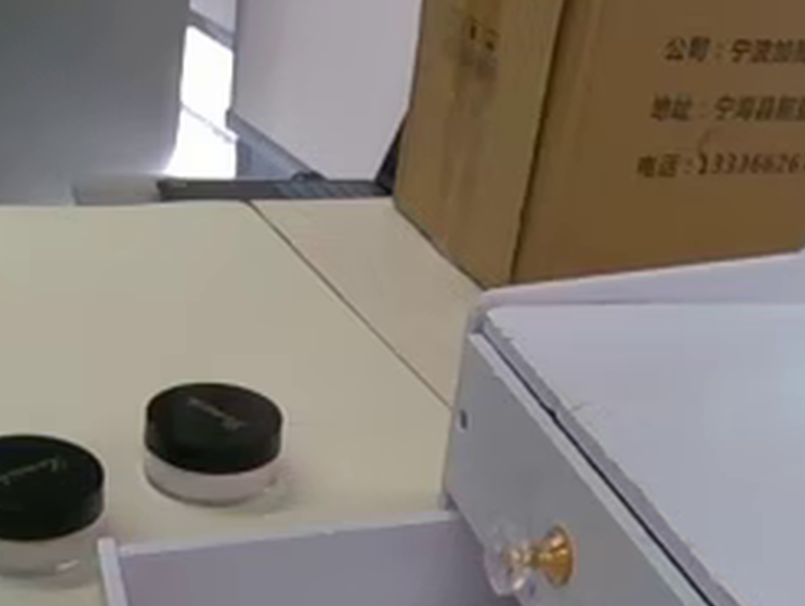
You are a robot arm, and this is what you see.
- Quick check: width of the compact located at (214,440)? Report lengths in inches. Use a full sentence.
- To grasp the compact located at (214,440), the gripper must open about 2.0 inches.
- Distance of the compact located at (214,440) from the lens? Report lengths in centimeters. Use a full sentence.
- The range from the camera to the compact located at (214,440) is 46.9 centimeters.
